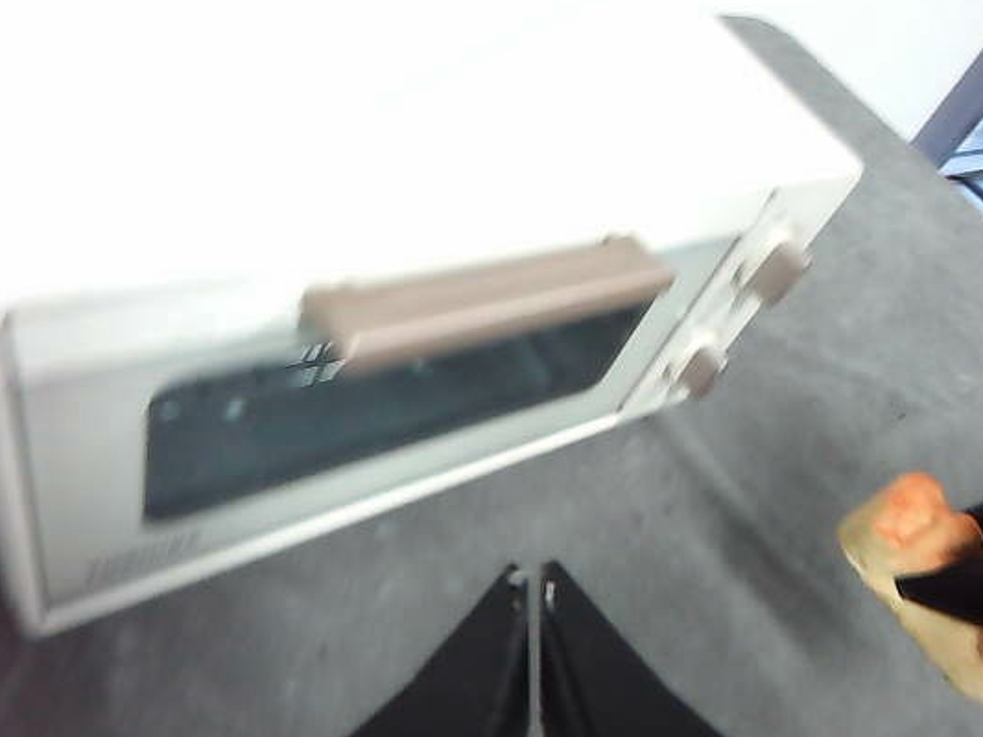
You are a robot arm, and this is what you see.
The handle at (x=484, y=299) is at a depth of 27 cm.
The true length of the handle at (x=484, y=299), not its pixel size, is 13 cm.
